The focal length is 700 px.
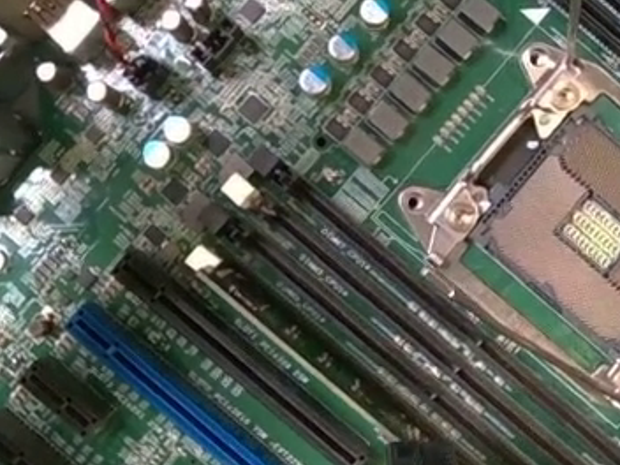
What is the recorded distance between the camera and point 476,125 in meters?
0.201

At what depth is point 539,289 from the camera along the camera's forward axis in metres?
0.200

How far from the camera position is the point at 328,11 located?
20.3cm

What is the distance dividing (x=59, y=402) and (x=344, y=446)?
81mm

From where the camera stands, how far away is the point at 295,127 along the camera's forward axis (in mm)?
205

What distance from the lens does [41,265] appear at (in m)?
0.212

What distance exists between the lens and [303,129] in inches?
8.07

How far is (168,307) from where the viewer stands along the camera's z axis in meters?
0.199

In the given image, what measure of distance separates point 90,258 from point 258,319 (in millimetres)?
53

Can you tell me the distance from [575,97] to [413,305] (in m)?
0.076

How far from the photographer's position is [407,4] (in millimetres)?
201

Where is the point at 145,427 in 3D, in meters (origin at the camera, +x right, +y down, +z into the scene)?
(-0.048, 0.057, 0.212)

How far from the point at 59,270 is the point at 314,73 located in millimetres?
95

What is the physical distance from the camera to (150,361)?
203 mm

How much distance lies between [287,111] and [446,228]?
0.058 metres

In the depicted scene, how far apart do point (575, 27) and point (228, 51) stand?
98 millimetres

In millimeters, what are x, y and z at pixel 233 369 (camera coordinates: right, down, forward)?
(-21, 38, 198)

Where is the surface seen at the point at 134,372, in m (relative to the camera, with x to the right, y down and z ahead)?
(-0.049, 0.039, 0.200)
